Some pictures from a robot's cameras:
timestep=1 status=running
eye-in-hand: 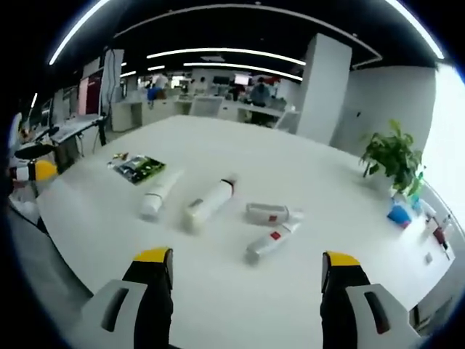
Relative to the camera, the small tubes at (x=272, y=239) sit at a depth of twenty-three centimetres.
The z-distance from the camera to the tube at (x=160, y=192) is twenty-eight centimetres.
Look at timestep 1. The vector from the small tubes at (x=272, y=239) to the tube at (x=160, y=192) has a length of twenty-three centimetres.
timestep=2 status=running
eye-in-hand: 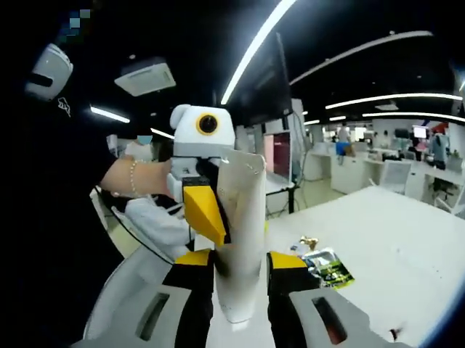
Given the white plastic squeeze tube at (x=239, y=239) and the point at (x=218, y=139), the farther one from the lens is the point at (x=218, y=139).
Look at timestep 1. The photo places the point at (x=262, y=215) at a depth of twenty-nine centimetres.
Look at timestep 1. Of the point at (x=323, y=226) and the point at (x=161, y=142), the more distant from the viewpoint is the point at (x=161, y=142).
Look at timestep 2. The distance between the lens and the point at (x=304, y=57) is two hundred fifteen centimetres.
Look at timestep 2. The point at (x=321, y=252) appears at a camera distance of thirty-nine centimetres.
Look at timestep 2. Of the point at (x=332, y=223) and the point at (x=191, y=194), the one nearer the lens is the point at (x=191, y=194).
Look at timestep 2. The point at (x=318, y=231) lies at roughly fifty centimetres from the camera.
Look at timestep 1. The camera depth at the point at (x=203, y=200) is twenty-seven centimetres.
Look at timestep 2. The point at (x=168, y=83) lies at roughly two hundred twenty-seven centimetres from the camera.
